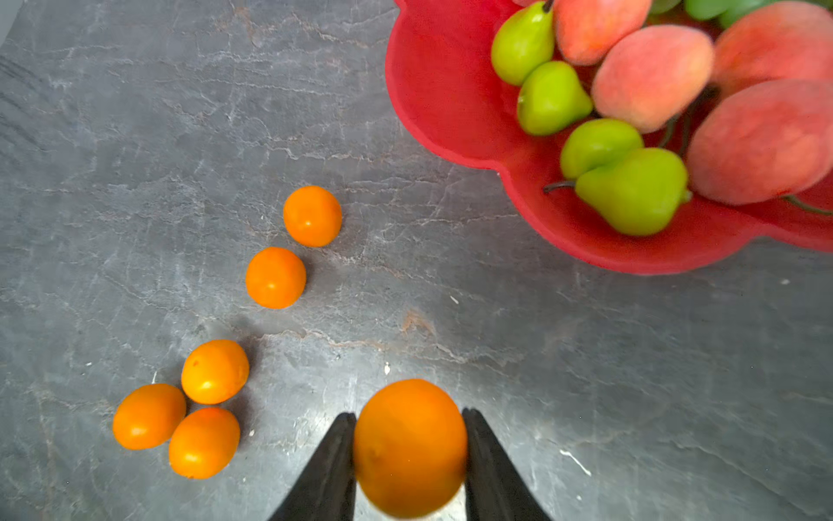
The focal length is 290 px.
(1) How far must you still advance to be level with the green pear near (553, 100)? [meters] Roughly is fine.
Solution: About 0.09 m.
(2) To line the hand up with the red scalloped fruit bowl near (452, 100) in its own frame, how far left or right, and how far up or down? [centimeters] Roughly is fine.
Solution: Go 2 cm to the right and 9 cm up.
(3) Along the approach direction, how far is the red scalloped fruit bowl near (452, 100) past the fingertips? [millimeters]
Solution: Still 104 mm.
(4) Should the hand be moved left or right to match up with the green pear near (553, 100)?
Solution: For the green pear near (553, 100), it's right.
